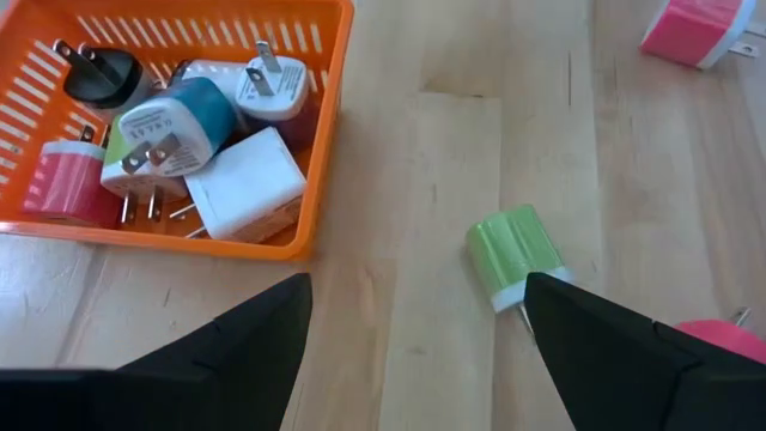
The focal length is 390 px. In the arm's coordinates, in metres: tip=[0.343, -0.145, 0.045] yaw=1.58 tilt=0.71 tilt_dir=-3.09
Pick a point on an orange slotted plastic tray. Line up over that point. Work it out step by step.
Orange slotted plastic tray: pixel (171, 31)
Spot straight below the gripper: (416, 312)
Error right in the image ≈ -0.109 m
Error up in the image ≈ 0.122 m
Image right, in the arm's axes = (cos(yaw), sin(yaw)) = (cos(1.58), sin(1.58)) = (-0.009, 1.000)
Image up, in the arm's axes = (-sin(yaw), cos(yaw)) = (-1.000, -0.009)
Move = error right · image right + error up · image up = -0.109 · (-0.009, 1.000) + 0.122 · (-1.000, -0.009) = (-0.121, -0.110) m
New position = tip + move = (0.343, -0.145) + (-0.121, -0.110) = (0.222, -0.255) m
Length of the move = √((-0.121)² + (-0.110)²) = 0.164 m
Lined up before moving (within 0.02 m)? 0.164 ≥ 0.02, so no
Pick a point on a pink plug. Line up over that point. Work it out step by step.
Pink plug: pixel (695, 30)
Spot straight below the gripper: (416, 312)
Error right in the image ≈ 0.134 m
Error up in the image ≈ 0.125 m
Image right, in the arm's axes = (cos(yaw), sin(yaw)) = (cos(1.58), sin(1.58)) = (-0.009, 1.000)
Image up, in the arm's axes = (-sin(yaw), cos(yaw)) = (-1.000, -0.009)
Move = error right · image right + error up · image up = 0.134 · (-0.009, 1.000) + 0.125 · (-1.000, -0.009) = (-0.126, 0.133) m
New position = tip + move = (0.343, -0.145) + (-0.126, 0.133) = (0.217, -0.012) m
Length of the move = √((-0.126)² + 0.133²) = 0.183 m
Lined up before moving (within 0.02 m)? 0.183 ≥ 0.02, so no
